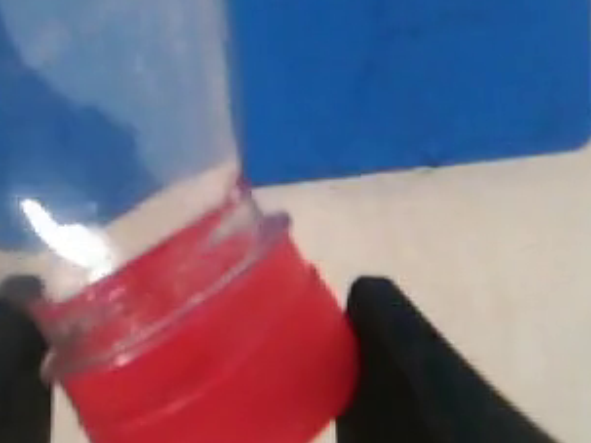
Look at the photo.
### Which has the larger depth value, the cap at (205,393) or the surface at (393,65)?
The surface at (393,65).

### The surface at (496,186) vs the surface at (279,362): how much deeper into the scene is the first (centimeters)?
Roughly 8.3 cm farther from the camera.

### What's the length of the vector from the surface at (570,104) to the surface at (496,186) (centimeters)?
Best guess: 2.1 cm.

